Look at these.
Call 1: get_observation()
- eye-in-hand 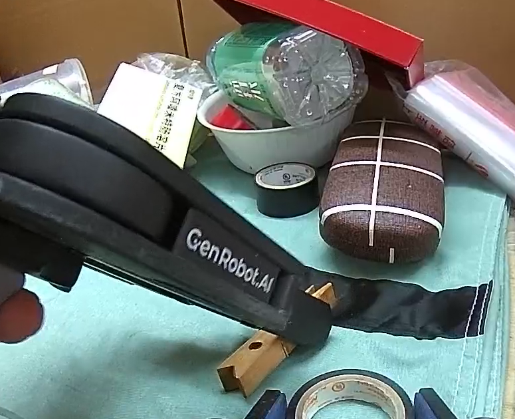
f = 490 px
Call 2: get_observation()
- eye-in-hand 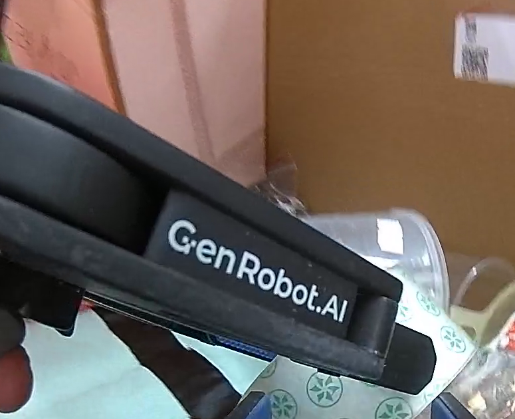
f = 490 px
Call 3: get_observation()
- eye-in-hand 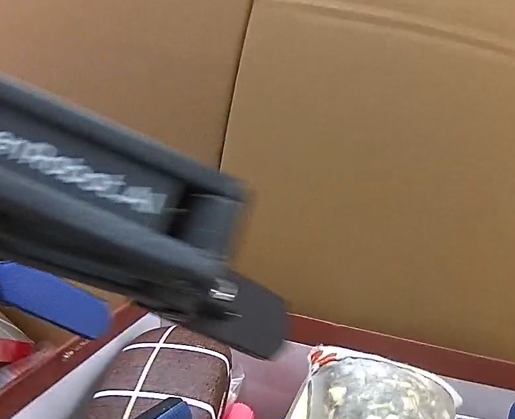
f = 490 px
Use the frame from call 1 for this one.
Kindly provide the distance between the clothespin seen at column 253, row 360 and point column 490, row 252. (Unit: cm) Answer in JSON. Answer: {"estimate_cm": 12.7}
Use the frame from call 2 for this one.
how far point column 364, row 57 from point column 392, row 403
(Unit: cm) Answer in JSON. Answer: {"estimate_cm": 27.3}
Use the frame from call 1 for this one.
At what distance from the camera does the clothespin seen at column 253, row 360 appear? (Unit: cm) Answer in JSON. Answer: {"estimate_cm": 17.4}
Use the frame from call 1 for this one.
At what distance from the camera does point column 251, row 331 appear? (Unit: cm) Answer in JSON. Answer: {"estimate_cm": 20.7}
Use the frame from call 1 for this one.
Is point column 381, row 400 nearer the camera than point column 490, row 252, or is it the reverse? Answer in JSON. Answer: {"estimate": "point column 381, row 400"}
